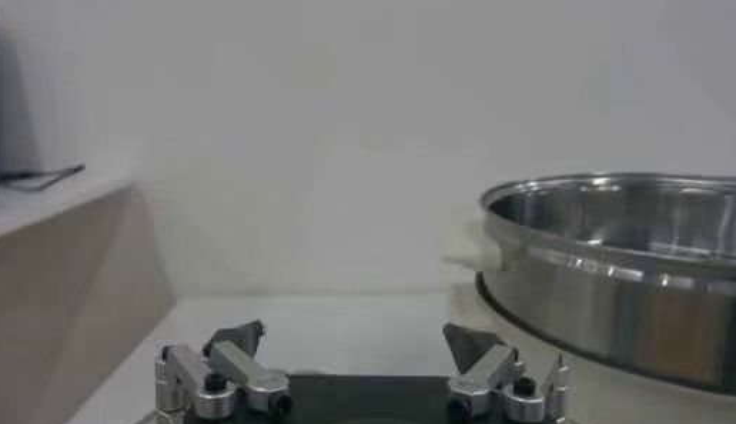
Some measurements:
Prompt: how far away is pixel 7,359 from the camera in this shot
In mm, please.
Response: Roughly 837 millimeters

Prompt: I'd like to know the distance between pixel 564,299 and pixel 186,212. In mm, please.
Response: Roughly 621 millimeters

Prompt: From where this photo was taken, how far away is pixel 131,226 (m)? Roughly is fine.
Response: Roughly 0.77 meters

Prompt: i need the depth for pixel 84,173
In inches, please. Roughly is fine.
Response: Roughly 29 inches

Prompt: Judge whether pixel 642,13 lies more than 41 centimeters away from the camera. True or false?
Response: True

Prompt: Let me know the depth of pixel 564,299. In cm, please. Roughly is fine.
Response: Roughly 32 centimeters

